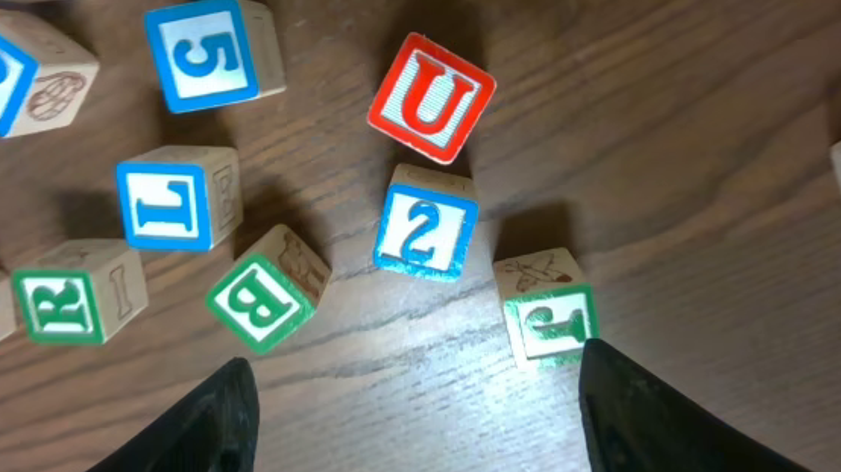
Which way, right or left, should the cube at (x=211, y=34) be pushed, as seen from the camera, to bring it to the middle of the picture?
right
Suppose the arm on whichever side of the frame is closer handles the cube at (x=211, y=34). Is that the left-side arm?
yes
